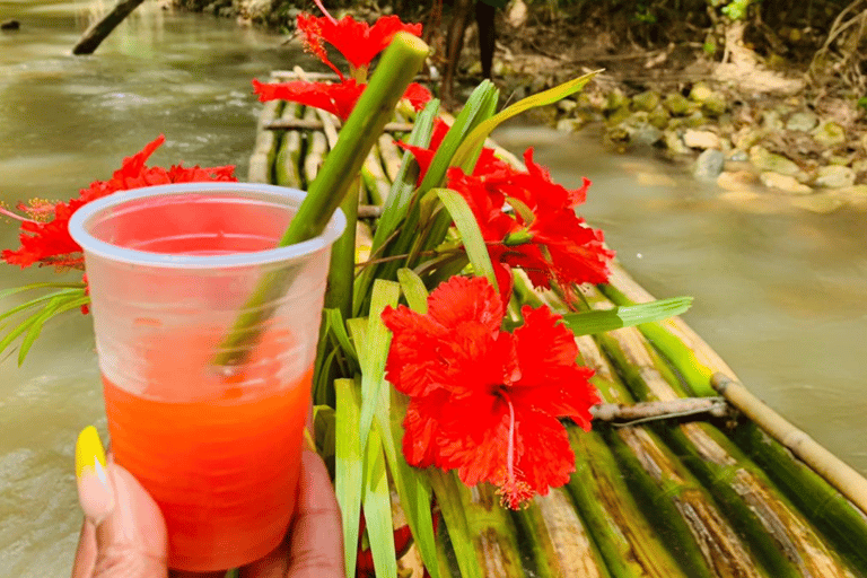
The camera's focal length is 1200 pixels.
object width the plastic cup @ [177, 342] ... 65 mm
the cup rim depth estimate ... 332 mm
the cup rim @ [199, 260] to the green bamboo straw @ [330, 184] dist ... 46 mm
the green bamboo straw distance to camera ... 351 mm
lens-to-plastic cup @ [177, 342] distance ... 348 mm
the cup rim span ... 79 mm
